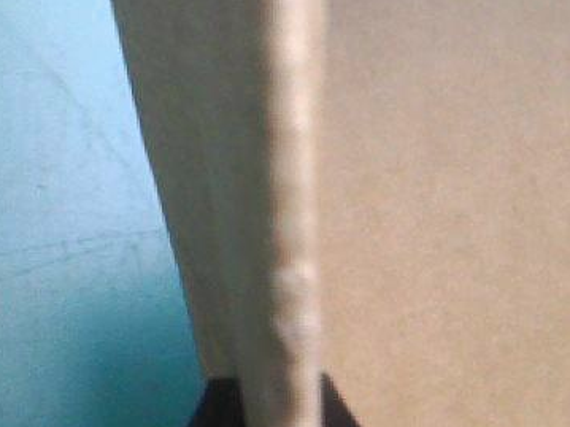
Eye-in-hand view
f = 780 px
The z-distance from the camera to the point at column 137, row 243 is 33.0 cm.
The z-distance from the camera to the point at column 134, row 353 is 31.7 cm.
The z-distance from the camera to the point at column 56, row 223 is 32.3 cm.
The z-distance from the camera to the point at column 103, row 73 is 34.8 cm.
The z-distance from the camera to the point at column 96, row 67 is 34.8 cm.
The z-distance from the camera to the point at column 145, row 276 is 32.7 cm.
